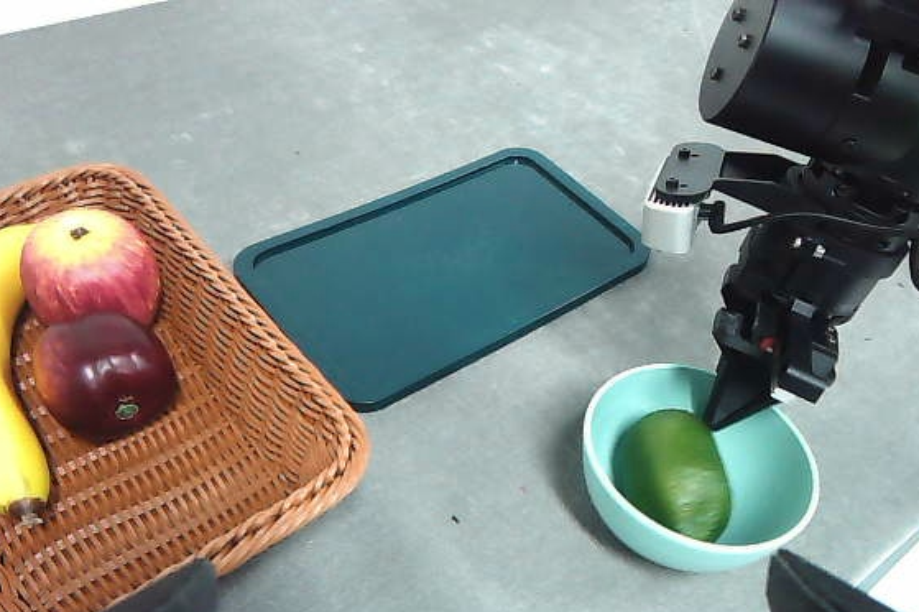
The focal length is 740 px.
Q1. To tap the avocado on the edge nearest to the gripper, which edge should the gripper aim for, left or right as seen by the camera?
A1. Left

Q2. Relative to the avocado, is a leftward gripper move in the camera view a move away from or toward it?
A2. Away from

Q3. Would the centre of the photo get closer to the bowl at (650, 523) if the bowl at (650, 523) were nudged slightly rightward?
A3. No

